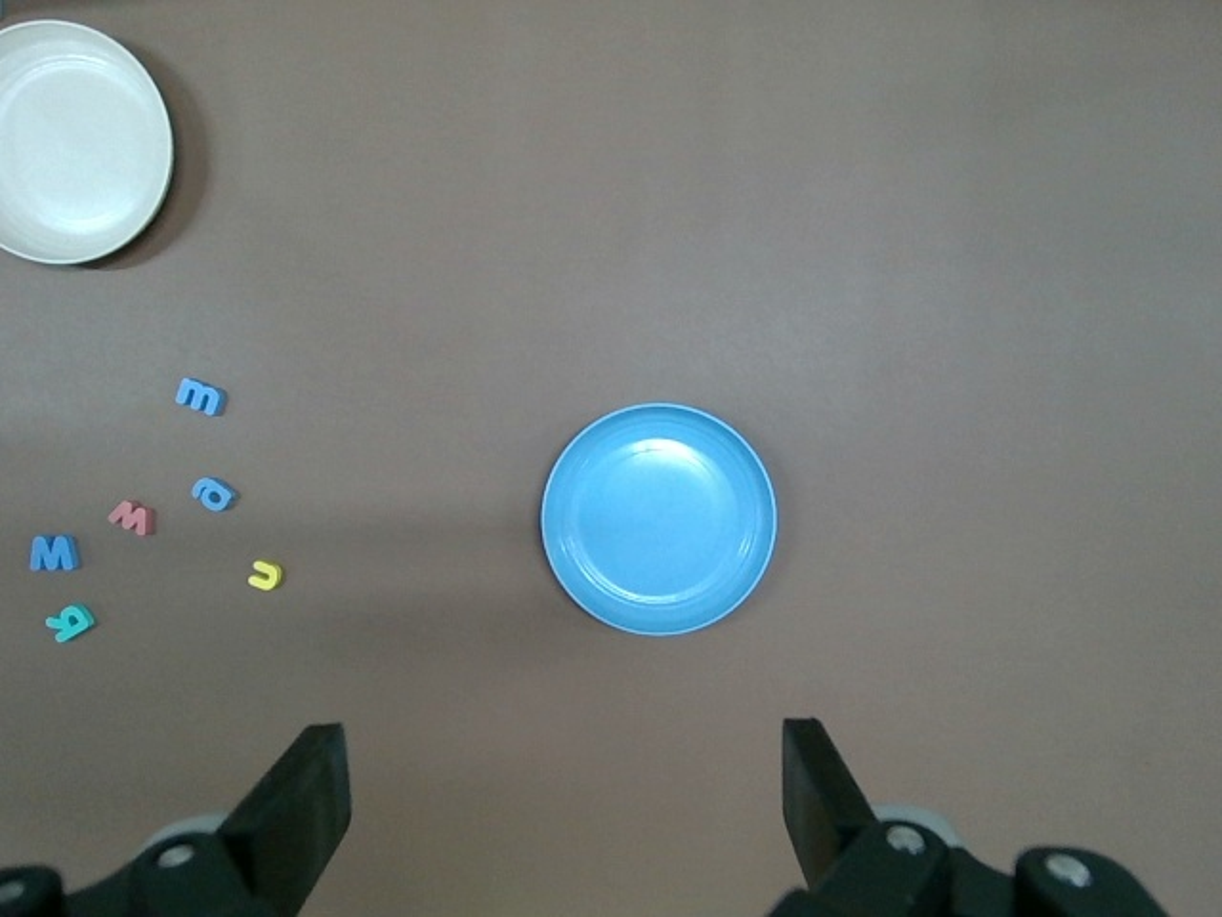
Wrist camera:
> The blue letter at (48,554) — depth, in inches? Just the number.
25.8
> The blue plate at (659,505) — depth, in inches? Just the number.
25.2
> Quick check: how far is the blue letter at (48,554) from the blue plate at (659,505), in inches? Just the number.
21.5
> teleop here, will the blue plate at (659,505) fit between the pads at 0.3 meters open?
Yes
